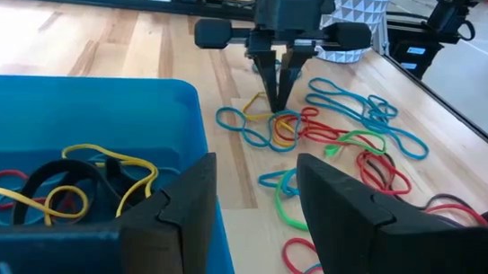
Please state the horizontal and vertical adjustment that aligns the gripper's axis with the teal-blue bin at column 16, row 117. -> 17.5 centimetres left; 2.2 centimetres down
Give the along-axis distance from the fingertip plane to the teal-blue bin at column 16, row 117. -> 11.0 centimetres
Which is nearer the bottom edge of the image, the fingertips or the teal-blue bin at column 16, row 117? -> the fingertips
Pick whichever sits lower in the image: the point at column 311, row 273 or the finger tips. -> the point at column 311, row 273
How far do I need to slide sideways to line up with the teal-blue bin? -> 17.5 centimetres left
